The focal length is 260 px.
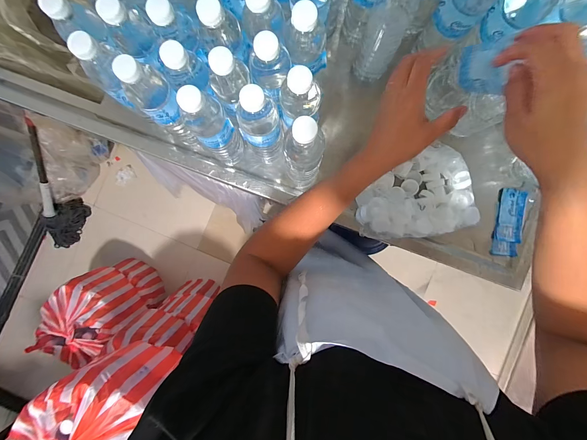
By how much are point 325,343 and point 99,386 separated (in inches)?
26.21

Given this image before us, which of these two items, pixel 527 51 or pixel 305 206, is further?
pixel 305 206

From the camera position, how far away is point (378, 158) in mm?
314

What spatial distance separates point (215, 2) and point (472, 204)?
50.9 cm

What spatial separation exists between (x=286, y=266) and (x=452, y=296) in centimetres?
137.8

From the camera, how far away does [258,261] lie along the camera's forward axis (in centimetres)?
36.9

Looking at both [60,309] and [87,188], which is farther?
[87,188]

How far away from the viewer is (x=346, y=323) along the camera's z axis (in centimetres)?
27.0

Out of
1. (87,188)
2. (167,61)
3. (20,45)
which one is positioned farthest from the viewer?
(87,188)

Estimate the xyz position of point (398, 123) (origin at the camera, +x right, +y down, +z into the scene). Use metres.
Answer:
(0.120, -0.111, 0.302)

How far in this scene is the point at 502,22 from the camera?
0.376 meters

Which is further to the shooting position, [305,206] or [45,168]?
[45,168]

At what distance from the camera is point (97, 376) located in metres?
0.613

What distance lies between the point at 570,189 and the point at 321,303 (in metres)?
0.268

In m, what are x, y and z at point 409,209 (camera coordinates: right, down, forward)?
(0.214, -0.020, 0.488)

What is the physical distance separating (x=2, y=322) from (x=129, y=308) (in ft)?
3.359

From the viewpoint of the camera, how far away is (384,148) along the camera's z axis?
0.310m

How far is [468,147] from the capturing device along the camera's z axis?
510mm

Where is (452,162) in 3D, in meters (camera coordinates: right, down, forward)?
(0.289, -0.105, 0.479)

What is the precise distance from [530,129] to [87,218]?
1.848 metres

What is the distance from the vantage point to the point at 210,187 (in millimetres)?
907

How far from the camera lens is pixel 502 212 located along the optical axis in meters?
0.506

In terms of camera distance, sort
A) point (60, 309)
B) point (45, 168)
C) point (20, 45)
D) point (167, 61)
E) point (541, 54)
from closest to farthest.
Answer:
point (541, 54), point (167, 61), point (20, 45), point (60, 309), point (45, 168)
